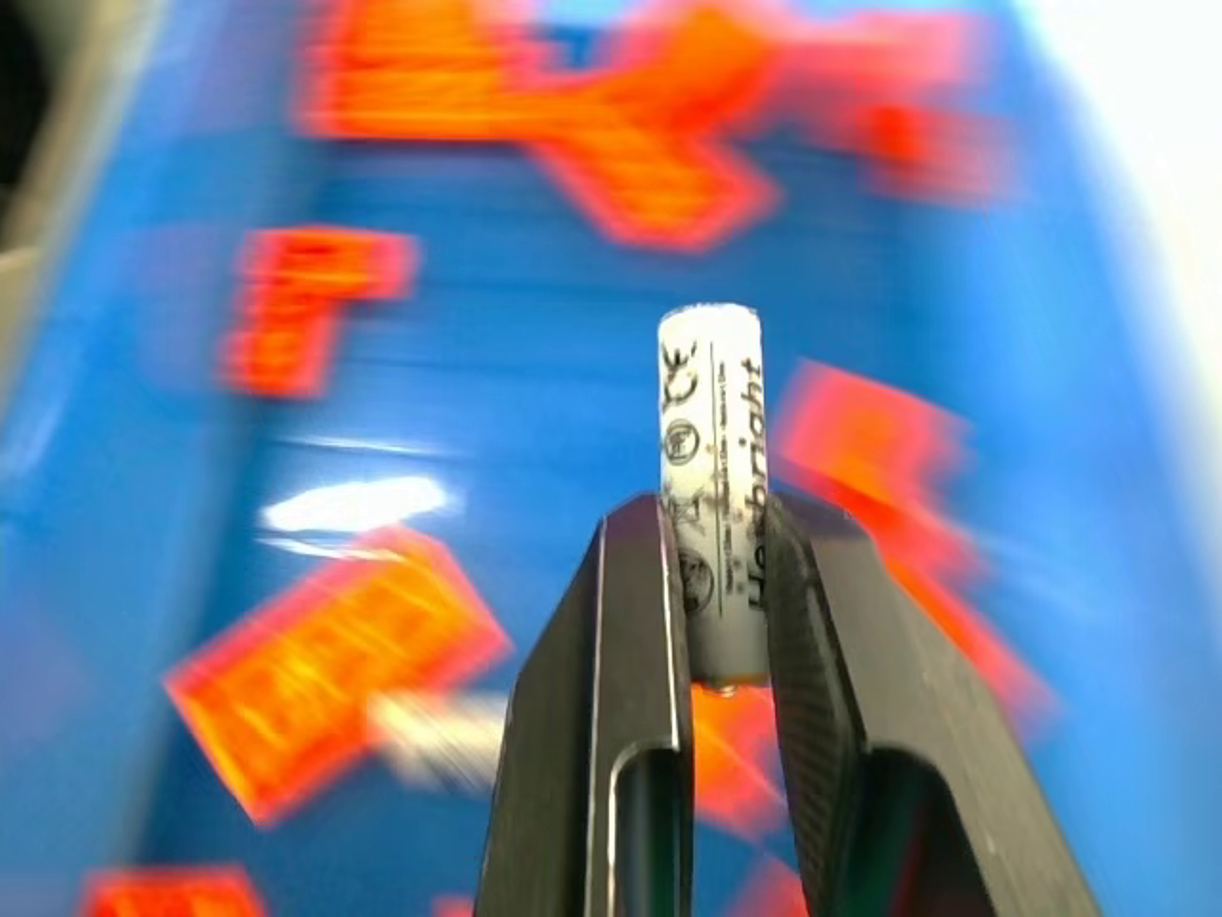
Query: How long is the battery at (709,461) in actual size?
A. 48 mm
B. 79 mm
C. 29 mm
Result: A
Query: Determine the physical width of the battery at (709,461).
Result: 13 mm
